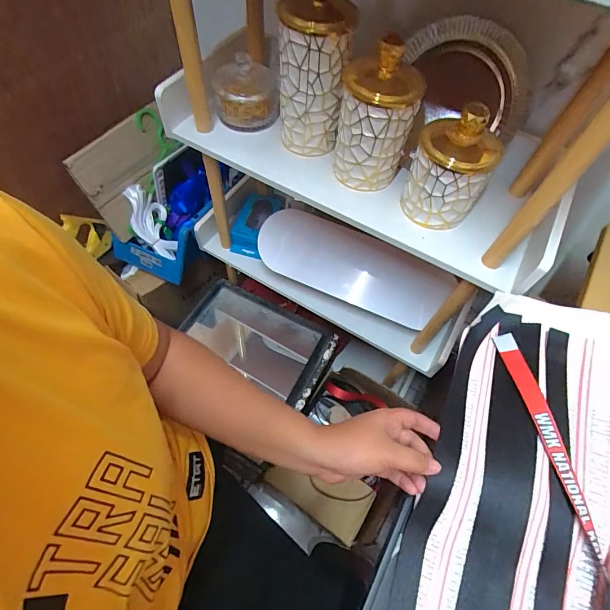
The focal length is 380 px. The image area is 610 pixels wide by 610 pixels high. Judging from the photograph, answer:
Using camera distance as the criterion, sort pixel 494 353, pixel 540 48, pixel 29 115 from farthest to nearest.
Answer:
pixel 29 115 → pixel 540 48 → pixel 494 353

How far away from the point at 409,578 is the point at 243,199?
2.694 ft

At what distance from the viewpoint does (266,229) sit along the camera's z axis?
32.02 inches

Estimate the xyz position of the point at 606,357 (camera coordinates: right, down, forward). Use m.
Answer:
(0.356, 0.062, 0.446)

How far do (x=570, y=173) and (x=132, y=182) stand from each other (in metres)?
0.870

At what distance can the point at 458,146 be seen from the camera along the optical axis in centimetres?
48.0

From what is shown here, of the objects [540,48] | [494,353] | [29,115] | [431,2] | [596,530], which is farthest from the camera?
[29,115]

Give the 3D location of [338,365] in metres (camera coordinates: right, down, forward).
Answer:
(0.094, 0.168, 1.054)

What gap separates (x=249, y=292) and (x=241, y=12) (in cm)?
58.8

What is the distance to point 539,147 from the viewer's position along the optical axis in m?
0.546

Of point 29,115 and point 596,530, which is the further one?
point 29,115

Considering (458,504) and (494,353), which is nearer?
(458,504)

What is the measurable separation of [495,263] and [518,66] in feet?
1.092

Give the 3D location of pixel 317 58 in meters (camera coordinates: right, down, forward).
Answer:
(0.017, -0.326, 0.500)

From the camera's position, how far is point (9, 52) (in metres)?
0.781

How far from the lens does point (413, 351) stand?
2.600ft

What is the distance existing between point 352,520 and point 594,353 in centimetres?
60.4

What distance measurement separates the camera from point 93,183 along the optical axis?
2.761 feet

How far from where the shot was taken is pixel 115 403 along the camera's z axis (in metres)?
0.252

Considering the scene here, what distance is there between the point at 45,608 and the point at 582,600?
44.3 cm

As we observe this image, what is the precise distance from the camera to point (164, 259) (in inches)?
36.74

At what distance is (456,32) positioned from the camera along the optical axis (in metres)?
0.568

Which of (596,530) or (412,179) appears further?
(412,179)
